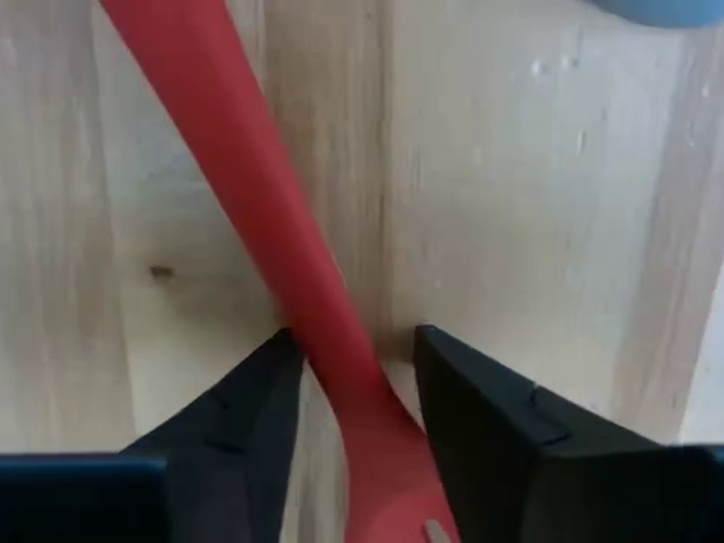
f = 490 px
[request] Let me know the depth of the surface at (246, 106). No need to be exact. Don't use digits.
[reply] three inches
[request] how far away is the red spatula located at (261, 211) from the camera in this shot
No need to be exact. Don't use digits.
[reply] three inches
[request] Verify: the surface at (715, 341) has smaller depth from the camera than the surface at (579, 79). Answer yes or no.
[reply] no
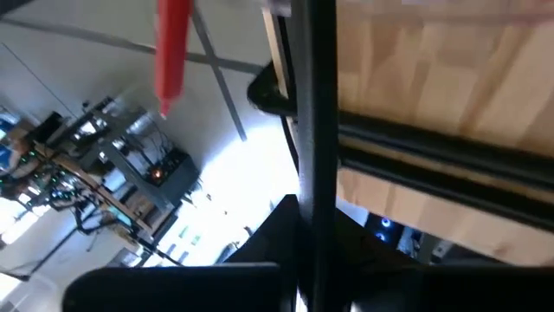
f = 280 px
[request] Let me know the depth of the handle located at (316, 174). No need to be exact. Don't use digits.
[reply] three inches
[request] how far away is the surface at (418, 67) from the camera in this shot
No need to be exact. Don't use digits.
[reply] nine inches
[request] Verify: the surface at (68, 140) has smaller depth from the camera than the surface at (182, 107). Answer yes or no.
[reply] no
